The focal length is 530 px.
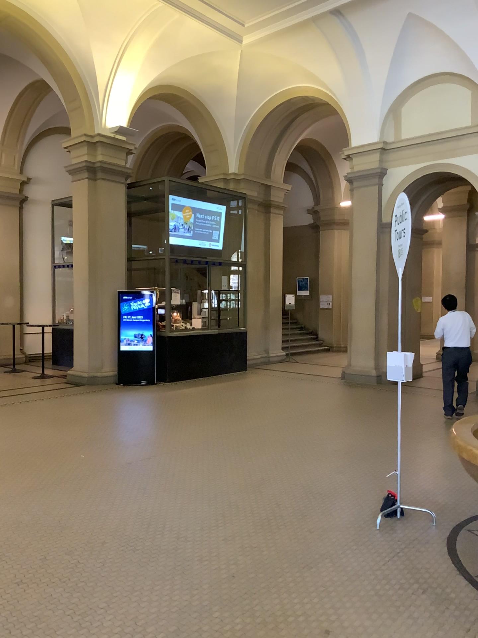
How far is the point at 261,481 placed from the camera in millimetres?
4727

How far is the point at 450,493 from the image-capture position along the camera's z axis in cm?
446

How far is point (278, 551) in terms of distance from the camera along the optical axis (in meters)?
3.47

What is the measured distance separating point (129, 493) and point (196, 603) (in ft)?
5.59

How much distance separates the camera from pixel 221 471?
4988 mm

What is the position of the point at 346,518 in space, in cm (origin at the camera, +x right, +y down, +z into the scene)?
(81, 154, 395)

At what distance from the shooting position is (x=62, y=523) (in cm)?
385

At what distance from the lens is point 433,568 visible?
3.27 meters

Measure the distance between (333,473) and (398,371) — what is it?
56.5 inches

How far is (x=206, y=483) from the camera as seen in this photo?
468 centimetres

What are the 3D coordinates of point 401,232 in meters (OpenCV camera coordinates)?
(1.28, -0.63, 4.17)

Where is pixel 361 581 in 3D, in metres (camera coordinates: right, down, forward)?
(0.72, 1.58, 3.12)

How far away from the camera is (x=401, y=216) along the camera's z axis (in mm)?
4141

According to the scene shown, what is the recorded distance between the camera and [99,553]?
11.3 ft
